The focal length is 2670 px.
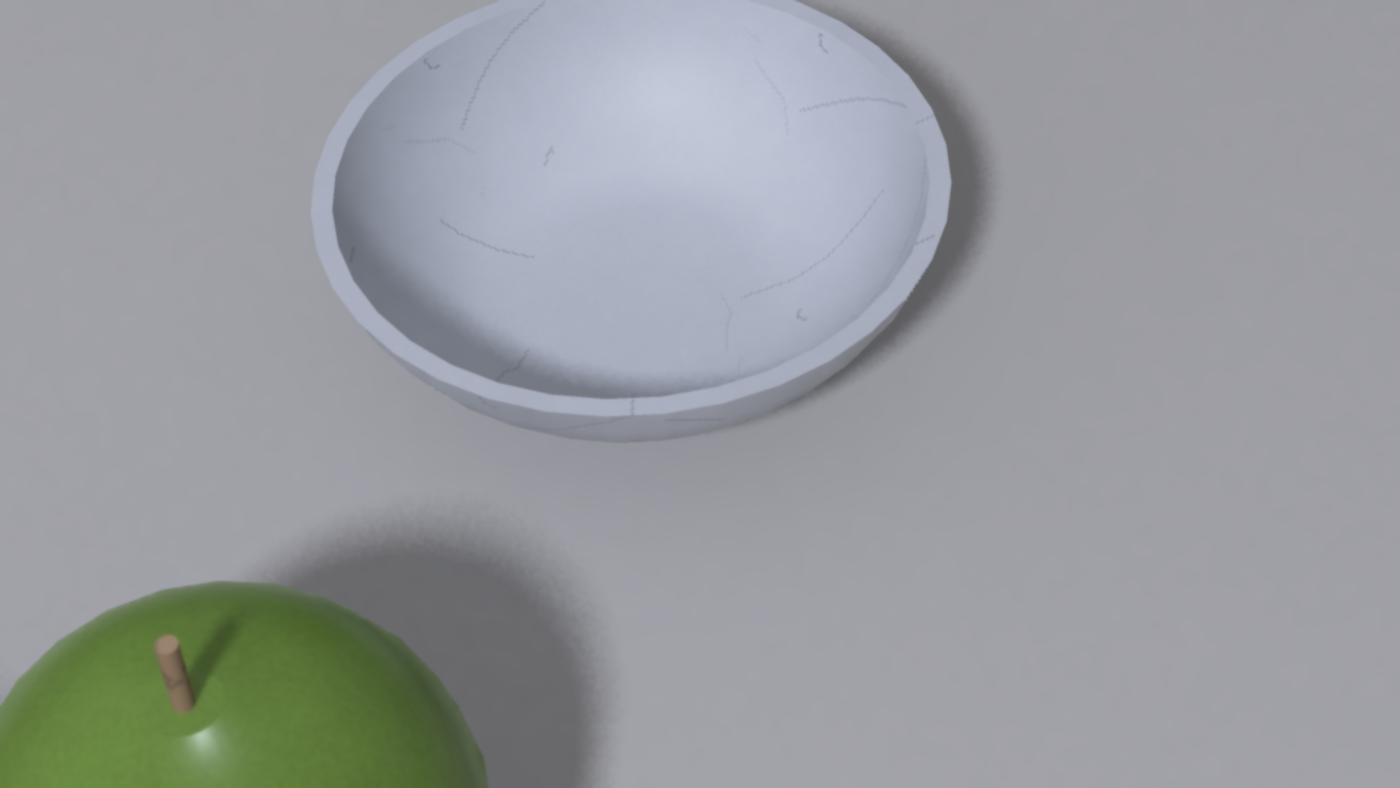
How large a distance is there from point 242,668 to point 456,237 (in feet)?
0.409

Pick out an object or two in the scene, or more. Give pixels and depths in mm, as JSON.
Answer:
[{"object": "bowl", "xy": [631, 209], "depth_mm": 402}]

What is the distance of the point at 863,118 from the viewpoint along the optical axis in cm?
39.2

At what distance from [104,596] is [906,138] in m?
0.129

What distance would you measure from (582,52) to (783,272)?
4.8 centimetres

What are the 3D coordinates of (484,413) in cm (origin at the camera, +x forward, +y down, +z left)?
(35.7, 0.3, 2.9)

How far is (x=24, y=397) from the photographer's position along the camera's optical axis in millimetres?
386

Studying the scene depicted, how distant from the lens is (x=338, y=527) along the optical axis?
36.7cm

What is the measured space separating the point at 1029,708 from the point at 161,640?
12.1cm

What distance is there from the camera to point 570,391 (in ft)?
1.237

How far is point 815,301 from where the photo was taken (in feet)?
1.263

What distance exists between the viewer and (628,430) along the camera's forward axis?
0.349 meters

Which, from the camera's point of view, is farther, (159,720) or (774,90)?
(774,90)

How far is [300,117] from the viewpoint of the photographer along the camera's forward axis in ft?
1.392

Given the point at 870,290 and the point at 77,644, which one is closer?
the point at 77,644

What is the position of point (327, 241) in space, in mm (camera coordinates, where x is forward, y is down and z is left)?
(368, -21, 51)

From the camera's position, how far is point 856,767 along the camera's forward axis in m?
0.337

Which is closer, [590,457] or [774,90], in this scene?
[590,457]
